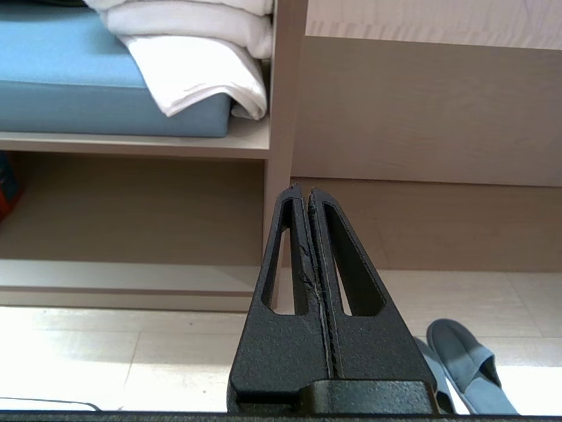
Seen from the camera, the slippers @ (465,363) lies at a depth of 754 millimetres.
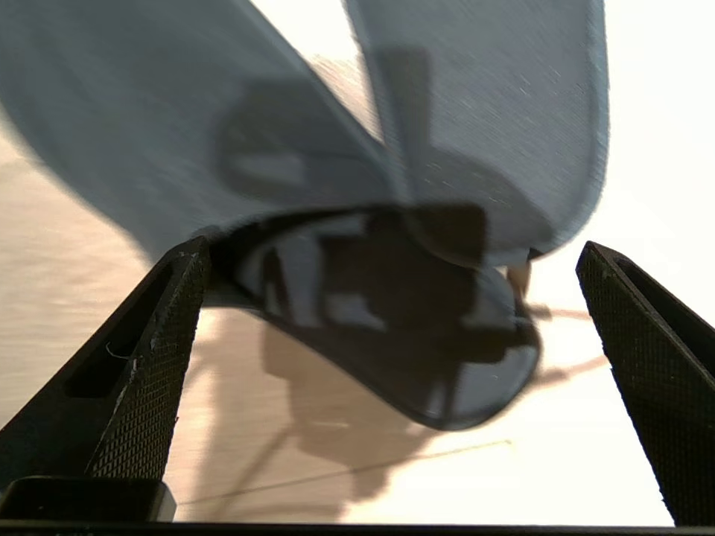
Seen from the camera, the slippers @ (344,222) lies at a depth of 202 millimetres.
